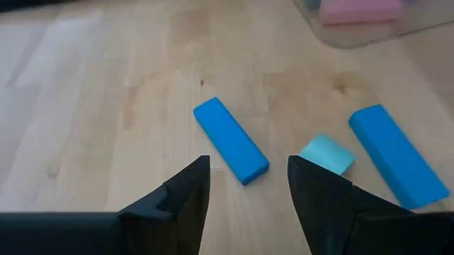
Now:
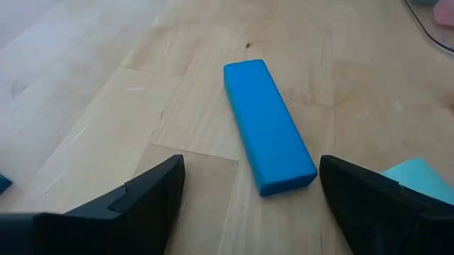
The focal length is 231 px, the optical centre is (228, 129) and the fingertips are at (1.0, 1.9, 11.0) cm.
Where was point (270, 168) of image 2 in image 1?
[242, 168]
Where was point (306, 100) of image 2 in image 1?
[251, 111]
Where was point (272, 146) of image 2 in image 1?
[240, 155]
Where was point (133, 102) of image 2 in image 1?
[141, 154]
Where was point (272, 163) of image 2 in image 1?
[243, 164]
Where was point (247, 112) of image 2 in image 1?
[219, 138]
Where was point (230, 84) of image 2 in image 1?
[201, 122]
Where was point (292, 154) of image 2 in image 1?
[252, 156]
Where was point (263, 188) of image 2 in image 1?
[243, 180]
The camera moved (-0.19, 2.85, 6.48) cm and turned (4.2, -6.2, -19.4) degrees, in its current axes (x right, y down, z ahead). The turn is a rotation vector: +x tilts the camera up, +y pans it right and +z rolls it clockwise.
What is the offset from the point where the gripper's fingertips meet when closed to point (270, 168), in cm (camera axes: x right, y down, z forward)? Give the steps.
In image 1: (242, 168)
Lens distortion: small
Corrected for the turn = (242, 168) rotated by (-4.2, 6.2, 19.4) degrees = (250, 193)
Shift in y = 193 - 168 = 25 px
Pixels from centre = 193 - 129 = 64 px
Depth = (focal length * move down - pixels from centre * move ahead) / shift = (231 * 2.85 - 64 * 6.48) / 25 = (658.35 - 414.72) / 25 = 243.63 / 25 = 9.7 cm
Right of the camera = (x - centre x) * depth / focal length = (270 - 228) * 9.7 / 231 = 1.8 cm
Down from the camera = (y - centre y) * depth / focal length = (168 - 129) * 9.7 / 231 = 1.6 cm
Offset = (right, down, depth) - fingertips = (1.8, 1.6, 9.7) - (1.0, 1.9, 11.0) = (0.8, -0.3, -1.3) cm
Between the fingers? yes
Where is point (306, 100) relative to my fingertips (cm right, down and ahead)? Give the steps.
In image 1: (251, 111)
Lens distortion: small
Corrected for the turn = (251, 111) rotated by (-4.2, 6.2, 19.4) degrees = (278, 141)
Shift in y = 141 - 100 = 41 px
Pixels from centre = 141 - 129 = 12 px
Depth = (focal length * move down - pixels from centre * move ahead) / shift = (231 * 2.85 - 12 * 6.48) / 41 = (658.35 - 77.76) / 41 = 580.59 / 41 = 14.2 cm
Right of the camera = (x - centre x) * depth / focal length = (306 - 228) * 14.2 / 231 = 4.8 cm
Down from the camera = (y - centre y) * depth / focal length = (100 - 129) * 14.2 / 231 = -1.8 cm
Offset = (right, down, depth) - fingertips = (4.8, -1.8, 14.2) - (1.0, 1.9, 11.0) = (3.8, -3.7, 3.2) cm
Between the fingers? no
